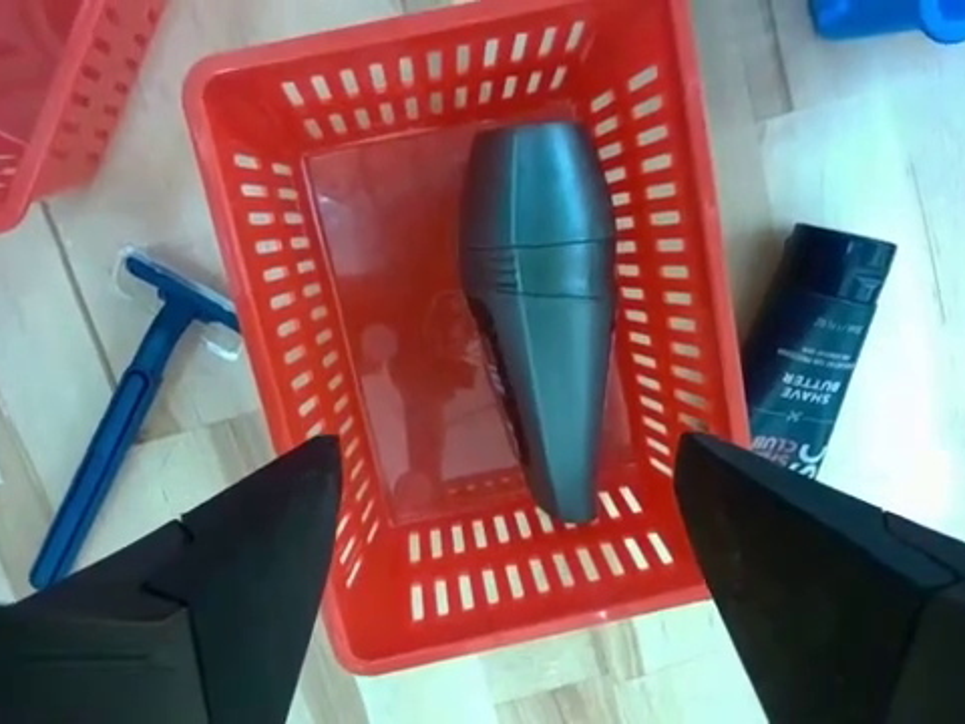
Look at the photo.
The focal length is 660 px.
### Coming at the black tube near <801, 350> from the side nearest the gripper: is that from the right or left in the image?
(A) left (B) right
(A)

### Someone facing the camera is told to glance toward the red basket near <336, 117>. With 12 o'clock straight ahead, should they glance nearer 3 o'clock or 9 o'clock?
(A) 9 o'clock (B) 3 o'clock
(B)

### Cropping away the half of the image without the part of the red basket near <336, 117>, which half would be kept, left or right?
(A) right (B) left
(B)

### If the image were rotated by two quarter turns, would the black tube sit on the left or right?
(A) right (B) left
(B)

